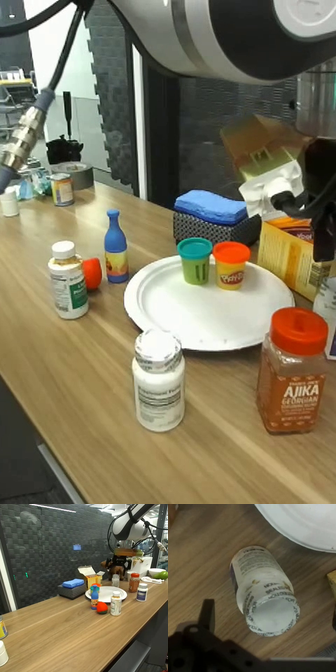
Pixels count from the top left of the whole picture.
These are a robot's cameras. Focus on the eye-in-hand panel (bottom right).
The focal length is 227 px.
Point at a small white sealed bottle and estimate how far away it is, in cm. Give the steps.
Pixel: (263, 578)
Opposite edges: (236, 603), (288, 578)
Apparent size = √((288 - 236)² + (603 - 578)²) = 58 px
Real size ≈ 4.4 cm
Distance = focal length × real size / apparent size = 227 × 4.4 / 58 = 17.2 cm
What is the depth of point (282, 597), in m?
0.154
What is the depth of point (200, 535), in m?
0.214
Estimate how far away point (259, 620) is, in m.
0.161
